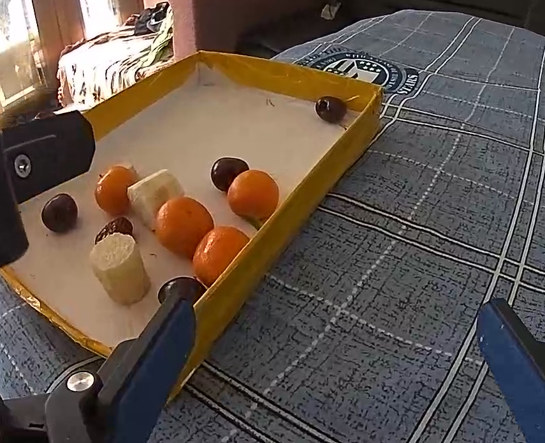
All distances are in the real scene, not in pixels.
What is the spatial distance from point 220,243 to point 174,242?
0.04 meters

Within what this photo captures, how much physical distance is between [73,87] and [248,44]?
1.51 m

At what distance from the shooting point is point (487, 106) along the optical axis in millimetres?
372

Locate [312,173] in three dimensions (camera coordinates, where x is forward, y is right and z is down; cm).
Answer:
(24.6, 2.5, -3.0)

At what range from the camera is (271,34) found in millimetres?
1415

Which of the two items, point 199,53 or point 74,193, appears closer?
point 74,193

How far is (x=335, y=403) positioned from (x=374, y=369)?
0.089ft

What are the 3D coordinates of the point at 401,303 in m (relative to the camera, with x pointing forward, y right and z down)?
(0.212, 0.072, 0.048)

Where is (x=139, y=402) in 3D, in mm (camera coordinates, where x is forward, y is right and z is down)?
(76, -30, 40)

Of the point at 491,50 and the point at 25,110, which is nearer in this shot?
the point at 491,50

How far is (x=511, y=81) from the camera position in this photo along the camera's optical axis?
0.42 m

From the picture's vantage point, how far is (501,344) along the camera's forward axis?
0.278ft

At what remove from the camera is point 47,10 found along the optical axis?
2323 millimetres

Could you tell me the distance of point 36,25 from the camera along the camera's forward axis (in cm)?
232.1

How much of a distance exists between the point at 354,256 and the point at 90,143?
18.0cm

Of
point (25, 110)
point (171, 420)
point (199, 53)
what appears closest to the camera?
point (171, 420)

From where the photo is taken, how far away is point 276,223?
0.22 m

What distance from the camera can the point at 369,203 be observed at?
27.9 cm

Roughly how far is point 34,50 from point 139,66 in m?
1.53

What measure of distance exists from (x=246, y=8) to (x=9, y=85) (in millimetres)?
2235

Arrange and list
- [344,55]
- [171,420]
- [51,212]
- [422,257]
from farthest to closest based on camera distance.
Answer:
[344,55] > [51,212] > [422,257] > [171,420]

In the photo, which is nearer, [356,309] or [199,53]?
[356,309]

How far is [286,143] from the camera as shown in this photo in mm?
343
